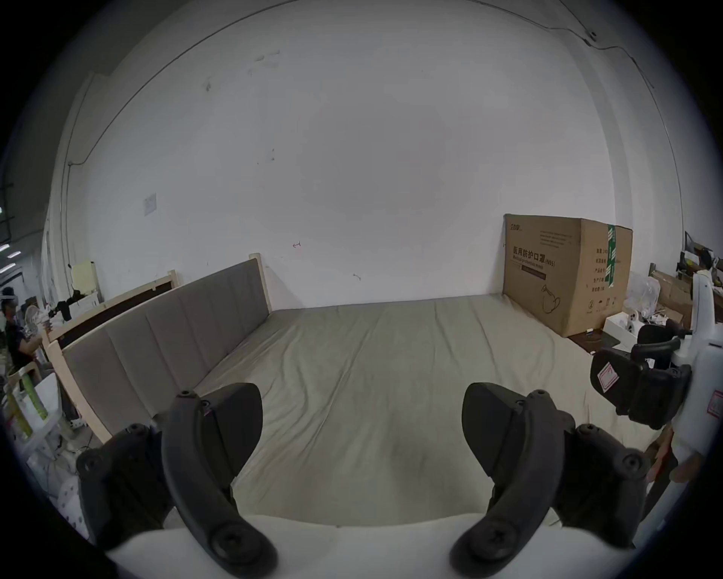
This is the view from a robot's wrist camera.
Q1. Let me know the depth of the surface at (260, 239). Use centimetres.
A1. 118.7 centimetres

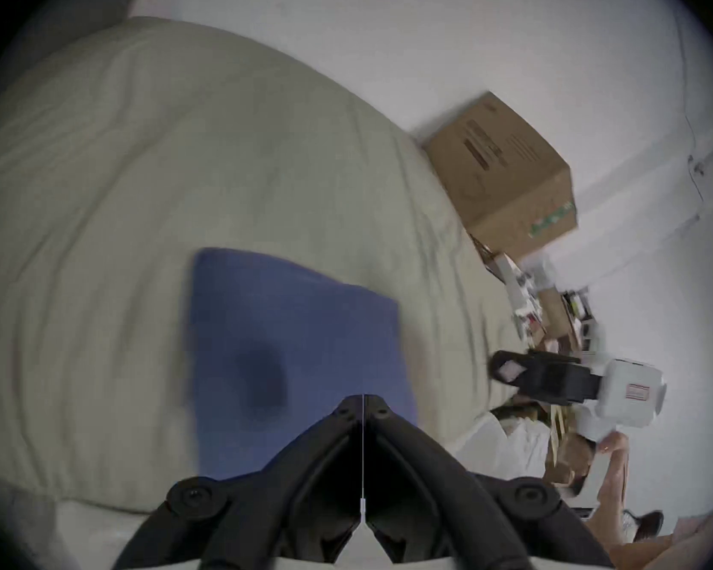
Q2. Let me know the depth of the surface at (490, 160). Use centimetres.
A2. 82.9 centimetres

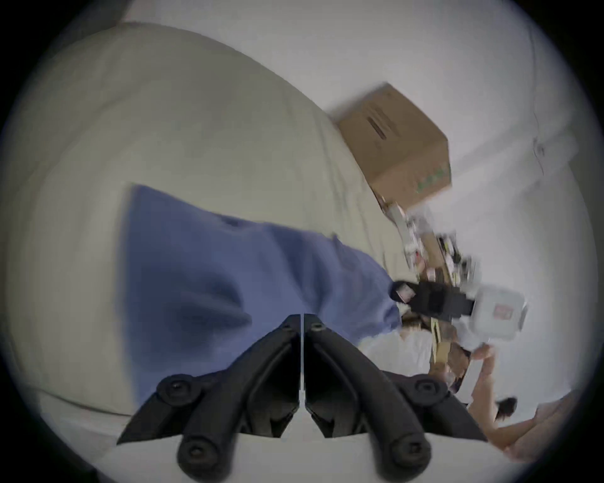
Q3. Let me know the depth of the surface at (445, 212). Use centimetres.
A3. 177.2 centimetres

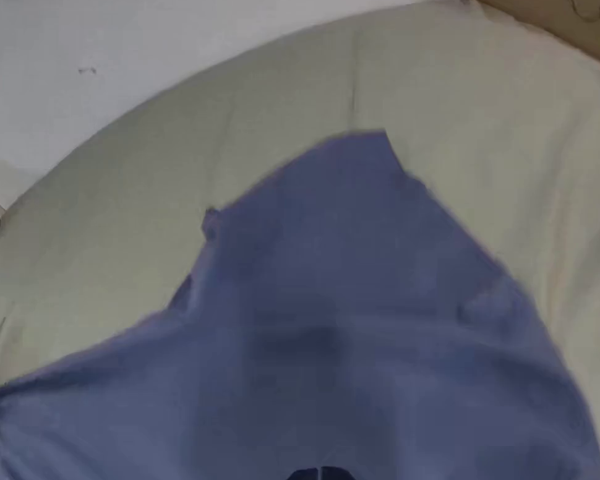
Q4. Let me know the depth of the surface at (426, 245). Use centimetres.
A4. 20.4 centimetres

